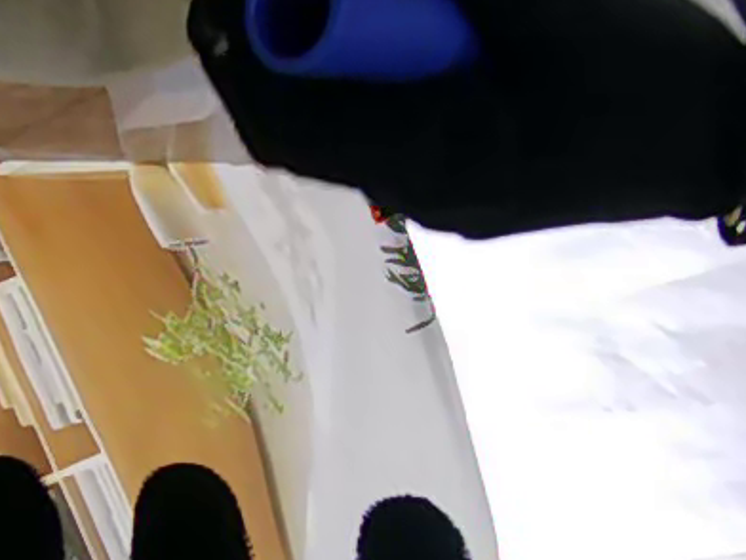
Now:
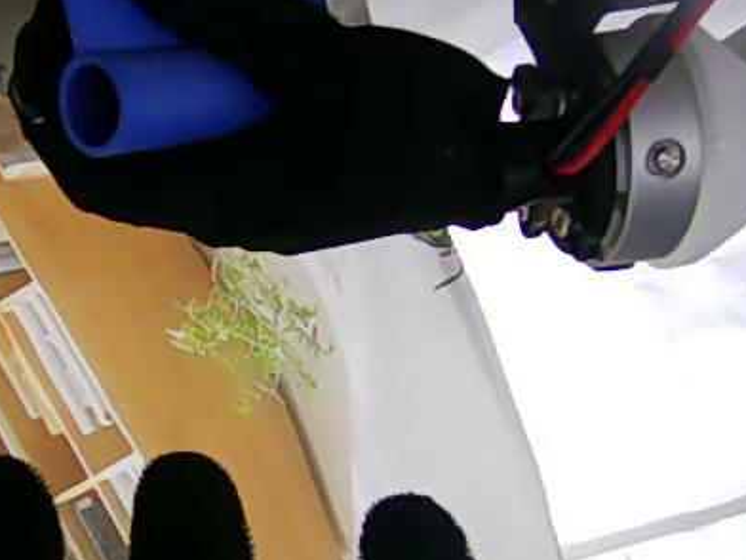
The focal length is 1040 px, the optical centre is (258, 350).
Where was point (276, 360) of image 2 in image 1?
[247, 380]
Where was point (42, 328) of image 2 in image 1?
[22, 321]
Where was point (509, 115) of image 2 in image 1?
moved
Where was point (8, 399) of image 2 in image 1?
out of view
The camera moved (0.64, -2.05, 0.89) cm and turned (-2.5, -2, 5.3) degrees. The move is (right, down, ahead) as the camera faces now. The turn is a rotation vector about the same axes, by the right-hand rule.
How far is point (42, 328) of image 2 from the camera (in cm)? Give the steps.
Match in image 1: (22, 321)
Lens distortion: small
Corrected for the turn = (22, 321) rotated by (2.5, 2, -5.3) degrees = (56, 296)
Disparity in y = 296 - 328 = -32 px
Pixels from centre = 296 - 350 = -54 px
Depth = (focal length × move down - pixels from centre × move ahead) / disparity = (1040 × (-2.05) - (-54) × 0.89) / (-32) = (-2132 - (-48.06)) / (-32) = -2083.94 / (-32) = 65.1 cm
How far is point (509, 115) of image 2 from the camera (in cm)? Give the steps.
Match in image 1: it moved, so can't triangulate
Depth by eye ≈ 32.1 cm
